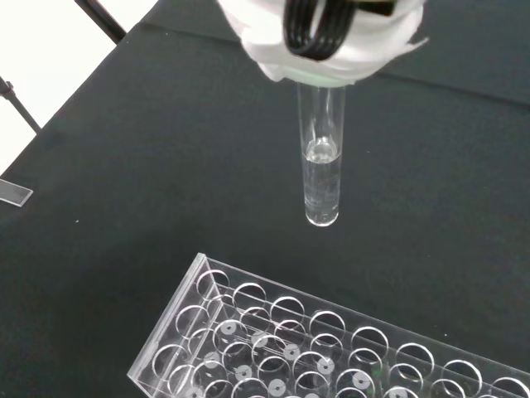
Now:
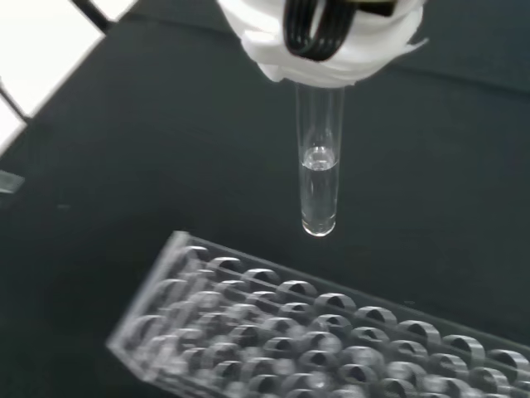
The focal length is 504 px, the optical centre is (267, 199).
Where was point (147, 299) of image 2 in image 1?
[168, 327]
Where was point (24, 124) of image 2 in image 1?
[34, 135]
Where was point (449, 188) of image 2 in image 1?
[485, 210]
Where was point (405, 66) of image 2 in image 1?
[433, 81]
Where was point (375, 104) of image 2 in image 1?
[403, 120]
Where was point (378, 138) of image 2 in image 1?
[407, 156]
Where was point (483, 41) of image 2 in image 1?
[513, 56]
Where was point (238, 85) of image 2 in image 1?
[259, 97]
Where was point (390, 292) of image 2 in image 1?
[426, 322]
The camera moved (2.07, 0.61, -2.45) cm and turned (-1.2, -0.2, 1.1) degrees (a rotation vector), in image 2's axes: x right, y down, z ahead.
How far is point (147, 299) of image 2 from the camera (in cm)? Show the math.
Same point in image 1: (168, 327)
Lens distortion: small
Corrected for the turn = (168, 327) rotated by (1.2, 0.2, -1.1) degrees = (173, 318)
Parallax in x = 173 - 147 = 26 px
Pixels from centre = 173 - 267 = -94 px
Depth = (focal length * move right - pixels from centre * move ahead) / parallax = (504 * 2.07 - (-94) * (-2.45)) / 26 = (1043.28 - 230.3) / 26 = 812.98 / 26 = 31.3 cm
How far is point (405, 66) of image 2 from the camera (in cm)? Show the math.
Same point in image 1: (433, 81)
Lens distortion: small
Corrected for the turn = (433, 81) rotated by (1.2, 0.2, -1.1) degrees = (433, 66)
Parallax in x = 433 - 405 = 28 px
Pixels from centre = 433 - 267 = 166 px
Depth = (focal length * move right - pixels from centre * move ahead) / parallax = (504 * 2.07 - 166 * (-2.45)) / 28 = (1043.28 - (-406.7)) / 28 = 1449.98 / 28 = 51.8 cm
